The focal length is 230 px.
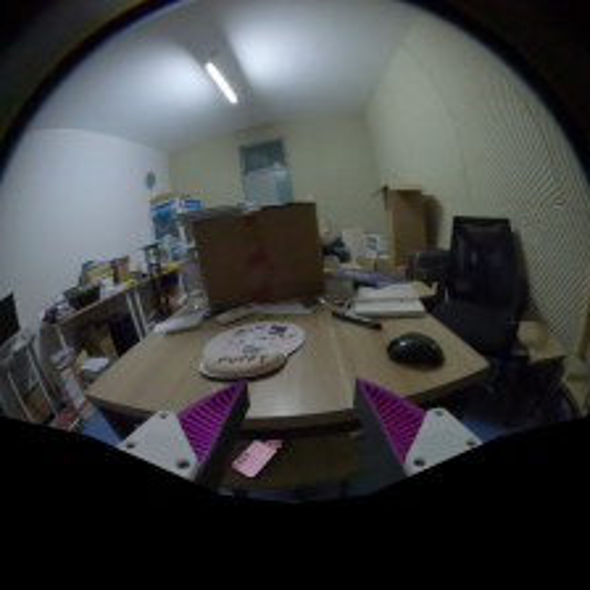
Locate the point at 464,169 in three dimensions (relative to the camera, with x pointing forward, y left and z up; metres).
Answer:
(1.258, -1.383, 1.015)

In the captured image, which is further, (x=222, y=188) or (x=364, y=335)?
(x=222, y=188)

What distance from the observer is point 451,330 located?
2.879 feet

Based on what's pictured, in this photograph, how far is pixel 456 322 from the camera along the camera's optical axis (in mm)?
928

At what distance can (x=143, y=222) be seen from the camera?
310.0 centimetres

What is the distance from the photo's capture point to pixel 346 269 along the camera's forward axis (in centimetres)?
100.4

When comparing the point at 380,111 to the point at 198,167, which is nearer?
the point at 380,111

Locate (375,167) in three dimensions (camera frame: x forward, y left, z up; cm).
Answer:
(352.6, -144.3, 229.6)

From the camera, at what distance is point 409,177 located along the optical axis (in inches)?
93.28

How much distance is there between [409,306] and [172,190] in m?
4.991

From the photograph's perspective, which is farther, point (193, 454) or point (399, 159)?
point (399, 159)

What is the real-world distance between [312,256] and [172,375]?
1.839 ft

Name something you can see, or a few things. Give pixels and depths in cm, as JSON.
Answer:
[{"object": "cardboard box", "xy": [256, 254], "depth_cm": 74.3}, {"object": "black chair", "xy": [483, 275], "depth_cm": 104.3}, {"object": "round patterned mouse mat", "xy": [251, 346], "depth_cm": 48.3}, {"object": "light wooden table", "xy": [317, 383], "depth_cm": 33.7}, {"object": "black mouse", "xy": [414, 348], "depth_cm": 33.0}]

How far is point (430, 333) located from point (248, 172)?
4.266 metres

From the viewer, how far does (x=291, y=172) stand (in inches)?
146.57

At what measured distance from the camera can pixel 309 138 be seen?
11.482ft

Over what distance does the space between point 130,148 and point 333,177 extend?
3.676 metres

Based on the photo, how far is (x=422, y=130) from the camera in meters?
1.653
